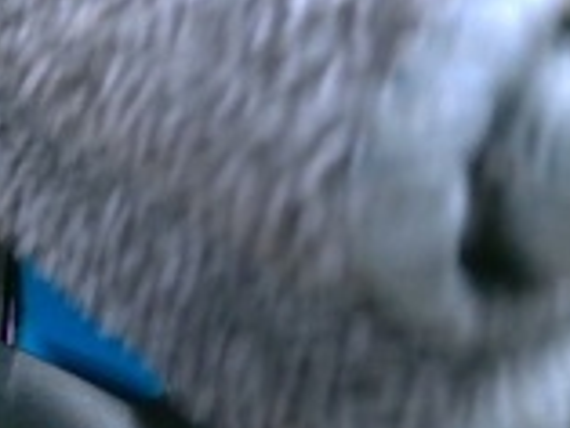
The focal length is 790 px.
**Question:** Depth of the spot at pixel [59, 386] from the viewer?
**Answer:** 6.3 centimetres

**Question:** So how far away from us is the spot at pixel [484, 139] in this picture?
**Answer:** 5.5 centimetres

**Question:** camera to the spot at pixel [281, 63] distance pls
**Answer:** 6.2 centimetres

